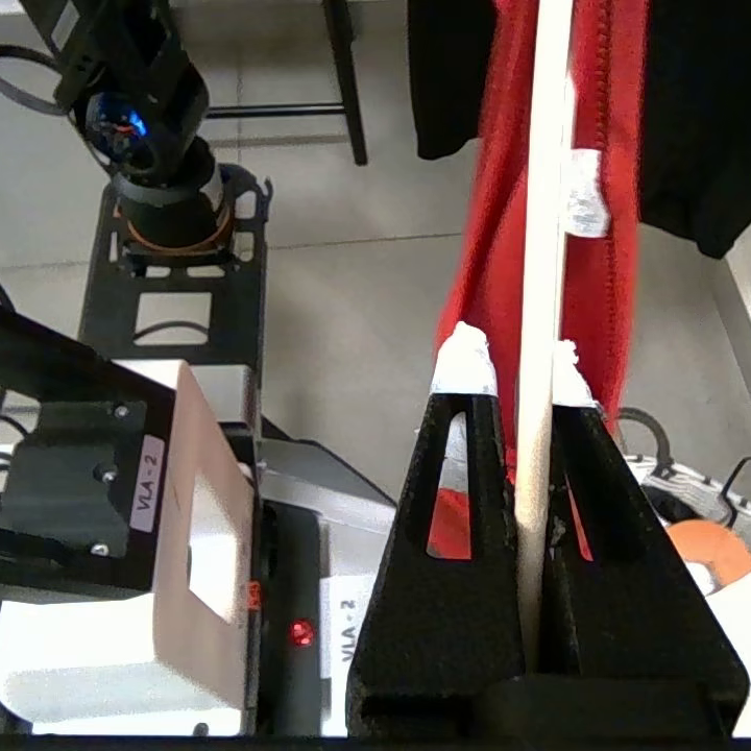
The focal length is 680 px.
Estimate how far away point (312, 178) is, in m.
1.345
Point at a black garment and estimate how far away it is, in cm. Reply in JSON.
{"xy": [720, 142], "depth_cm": 54.7}
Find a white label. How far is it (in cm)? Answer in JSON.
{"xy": [154, 446], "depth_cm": 29.4}
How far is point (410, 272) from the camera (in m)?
1.239
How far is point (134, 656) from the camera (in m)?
0.279
